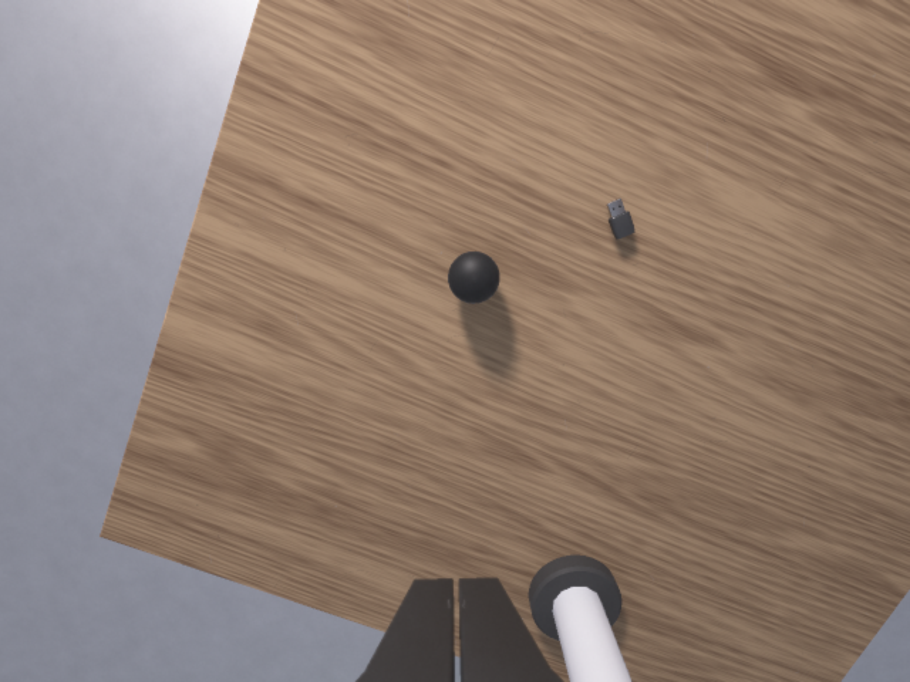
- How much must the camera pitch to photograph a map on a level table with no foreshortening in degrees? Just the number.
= 15
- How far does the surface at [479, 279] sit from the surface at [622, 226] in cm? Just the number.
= 13
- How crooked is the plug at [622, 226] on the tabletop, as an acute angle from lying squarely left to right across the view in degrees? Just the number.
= 67
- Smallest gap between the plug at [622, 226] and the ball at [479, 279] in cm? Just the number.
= 10
